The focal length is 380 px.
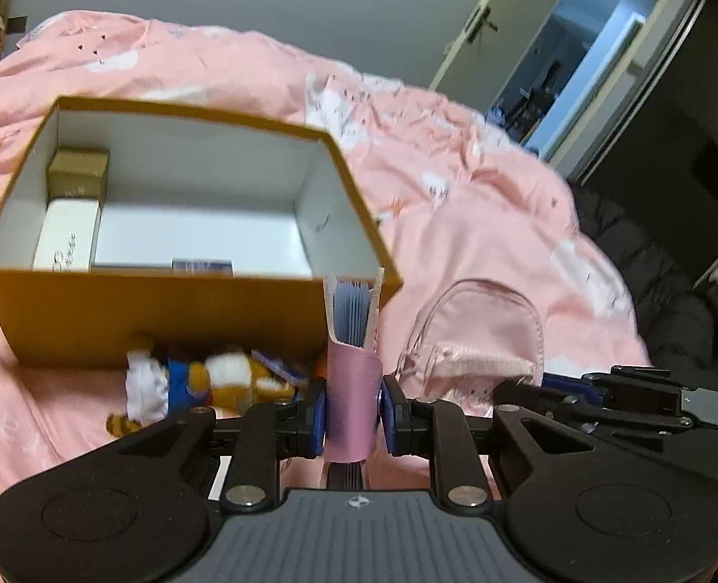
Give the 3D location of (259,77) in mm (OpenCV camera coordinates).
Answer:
(-154, -330, 507)

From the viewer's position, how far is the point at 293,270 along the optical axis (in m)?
0.396

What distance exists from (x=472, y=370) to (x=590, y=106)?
2.251 m

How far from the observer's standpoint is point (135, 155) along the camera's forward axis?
0.320 meters

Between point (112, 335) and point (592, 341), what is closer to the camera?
point (112, 335)

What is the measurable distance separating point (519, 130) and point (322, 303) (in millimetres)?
4199

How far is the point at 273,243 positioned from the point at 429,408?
33.4cm

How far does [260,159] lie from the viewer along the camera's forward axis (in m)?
0.388

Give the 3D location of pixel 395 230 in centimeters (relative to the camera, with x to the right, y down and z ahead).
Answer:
(4.1, -6.8, 41.7)

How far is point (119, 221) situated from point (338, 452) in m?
0.334

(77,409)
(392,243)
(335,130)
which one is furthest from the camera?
(335,130)

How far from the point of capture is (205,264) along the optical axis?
320mm

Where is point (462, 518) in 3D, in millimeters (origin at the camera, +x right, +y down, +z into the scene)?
(17, 38, 54)

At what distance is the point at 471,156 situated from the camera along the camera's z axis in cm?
77.5

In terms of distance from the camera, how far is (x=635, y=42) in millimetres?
1316

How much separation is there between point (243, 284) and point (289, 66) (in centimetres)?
53.1

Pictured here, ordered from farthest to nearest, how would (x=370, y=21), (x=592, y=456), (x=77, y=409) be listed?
(x=370, y=21) > (x=77, y=409) > (x=592, y=456)

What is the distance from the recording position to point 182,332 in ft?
0.777

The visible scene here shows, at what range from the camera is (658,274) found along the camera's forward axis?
0.560m

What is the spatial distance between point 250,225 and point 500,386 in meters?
0.312

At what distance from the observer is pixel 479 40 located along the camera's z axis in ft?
5.632

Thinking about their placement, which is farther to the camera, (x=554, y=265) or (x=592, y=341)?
(x=554, y=265)
